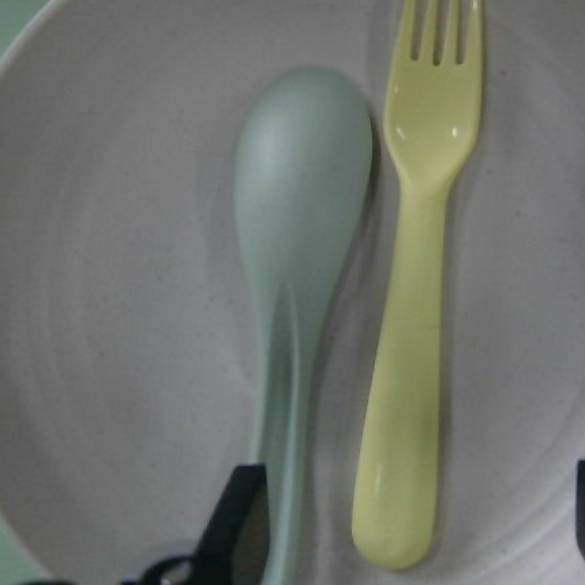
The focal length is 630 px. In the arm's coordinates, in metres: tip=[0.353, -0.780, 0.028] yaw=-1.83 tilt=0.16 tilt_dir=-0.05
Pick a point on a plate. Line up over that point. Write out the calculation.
Plate: at (98, 353)
Going straight down, the gripper lands at: (418, 476)
Offset right in the image: about -0.088 m
Offset up in the image: about 0.035 m
Image right, in the arm's axes = (cos(yaw), sin(yaw)) = (cos(-1.83), sin(-1.83)) = (-0.256, -0.967)
Image up, in the arm's axes = (-sin(yaw), cos(yaw)) = (0.967, -0.256)
Move = offset right * image right + offset up * image up = -0.088 * (-0.256, -0.967) + 0.035 * (0.967, -0.256) = (0.056, 0.076) m
Goal = tip + move = (0.353, -0.780) + (0.056, 0.076) = (0.409, -0.704) m
Length of the move = sqrt(0.056^2 + 0.076^2) = 0.094 m
Lined up before the move (within 0.02 m)? 0.094 >= 0.02, so no
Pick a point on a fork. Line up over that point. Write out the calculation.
Fork: at (434, 83)
Going straight down, the gripper lands at: (418, 476)
Offset right in the image: about 0.007 m
Offset up in the image: about 0.105 m
Image right, in the arm's axes = (cos(yaw), sin(yaw)) = (cos(-1.83), sin(-1.83)) = (-0.256, -0.967)
Image up, in the arm's axes = (-sin(yaw), cos(yaw)) = (0.967, -0.256)
Move = offset right * image right + offset up * image up = 0.007 * (-0.256, -0.967) + 0.105 * (0.967, -0.256) = (0.100, -0.034) m
Goal = tip + move = (0.353, -0.780) + (0.100, -0.034) = (0.453, -0.814) m
Length of the move = sqrt(0.100^2 + (-0.034)^2) = 0.106 m
Lined up before the move (within 0.02 m)? 0.106 >= 0.02, so no
